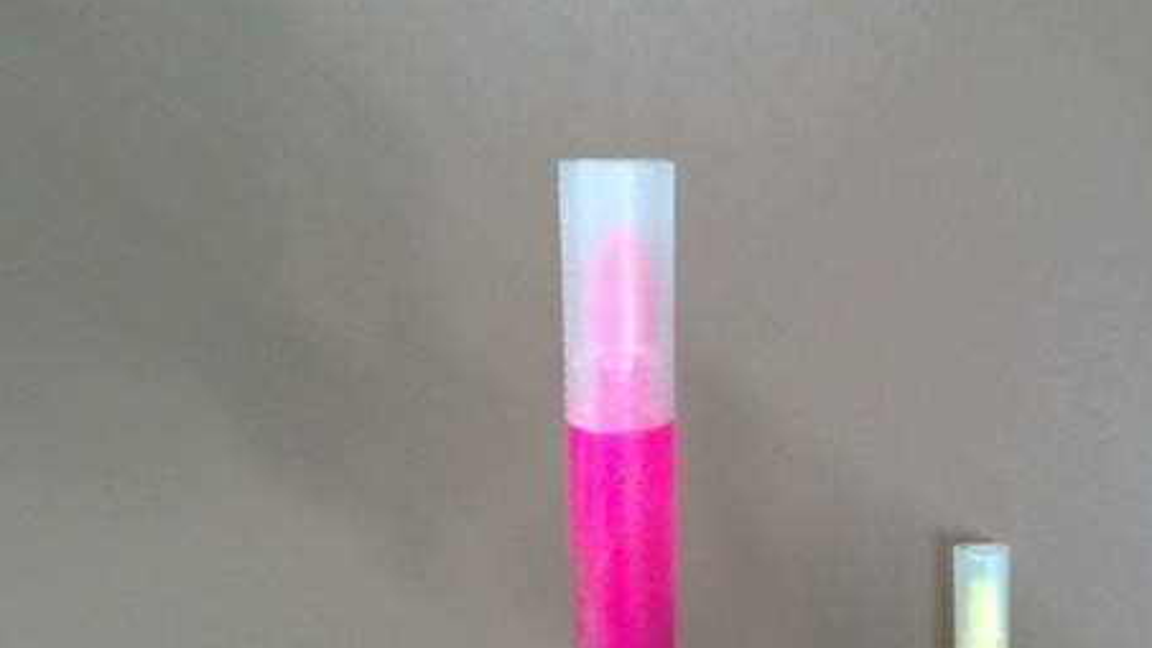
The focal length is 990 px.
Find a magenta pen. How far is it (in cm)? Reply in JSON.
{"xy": [615, 200], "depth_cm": 12.4}
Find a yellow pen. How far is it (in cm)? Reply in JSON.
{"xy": [977, 562], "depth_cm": 27.9}
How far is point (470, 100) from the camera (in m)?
0.270
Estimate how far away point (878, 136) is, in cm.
26.6
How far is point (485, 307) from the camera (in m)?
0.281
